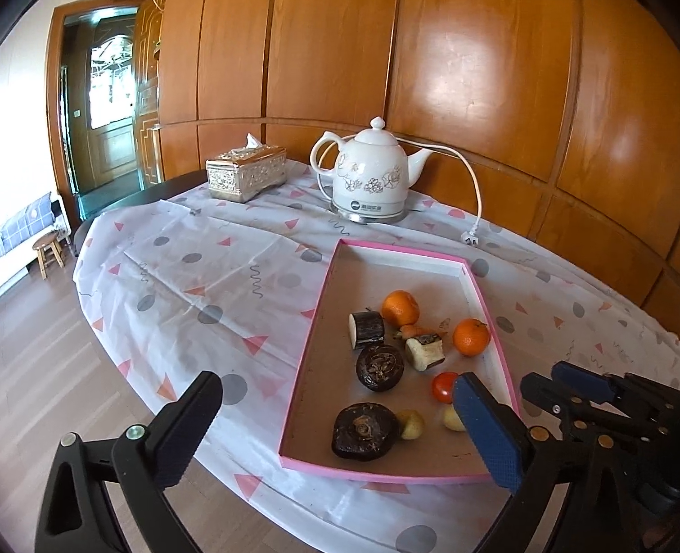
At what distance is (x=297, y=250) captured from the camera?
1.342ft

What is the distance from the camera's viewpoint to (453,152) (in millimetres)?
478

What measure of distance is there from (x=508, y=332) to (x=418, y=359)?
0.158m

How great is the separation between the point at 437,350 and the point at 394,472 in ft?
0.379

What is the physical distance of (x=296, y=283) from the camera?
0.351 meters

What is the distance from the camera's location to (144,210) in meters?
0.510

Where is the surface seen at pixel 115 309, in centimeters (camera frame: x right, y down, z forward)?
(-30.1, 3.9, 28.0)

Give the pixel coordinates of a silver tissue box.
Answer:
[247, 172]

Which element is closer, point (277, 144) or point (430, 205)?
point (430, 205)

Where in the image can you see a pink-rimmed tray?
[318, 321]

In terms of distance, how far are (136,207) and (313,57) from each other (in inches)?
22.38

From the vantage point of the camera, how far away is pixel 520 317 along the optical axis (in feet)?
1.084

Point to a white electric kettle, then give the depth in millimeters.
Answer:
[371, 176], 464 millimeters

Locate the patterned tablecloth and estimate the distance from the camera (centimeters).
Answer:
[204,275], 34.5 centimeters

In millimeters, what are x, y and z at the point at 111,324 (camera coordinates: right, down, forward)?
(-296, 57, 264)

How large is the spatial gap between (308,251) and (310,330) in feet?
0.619

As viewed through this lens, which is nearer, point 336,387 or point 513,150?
point 336,387

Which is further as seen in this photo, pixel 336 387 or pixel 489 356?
pixel 489 356

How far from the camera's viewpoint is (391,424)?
174 mm

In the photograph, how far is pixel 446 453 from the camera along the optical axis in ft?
0.583

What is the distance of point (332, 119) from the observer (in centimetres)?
61.8
